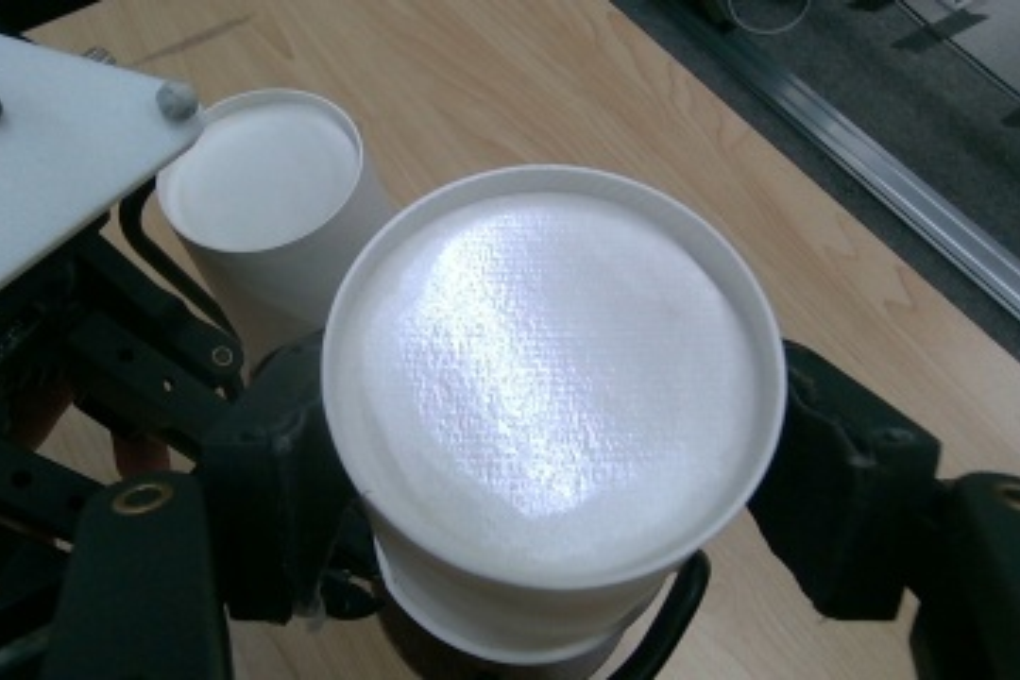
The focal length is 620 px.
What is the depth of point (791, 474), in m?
0.08
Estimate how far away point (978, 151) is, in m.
1.15
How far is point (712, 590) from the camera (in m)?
0.25
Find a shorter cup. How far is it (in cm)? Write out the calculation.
Pixel: (267, 177)
Endpoints: (213, 290), (333, 105)
Span in the image = √((333 − 213)² + (290 − 105)²) = 221 px
Physical span ≈ 6.0 cm
Distance = focal length × physical span / span in the image = 620 × 6.0 / 221 = 16.8 cm
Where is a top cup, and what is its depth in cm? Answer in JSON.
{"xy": [556, 383], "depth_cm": 7.8}
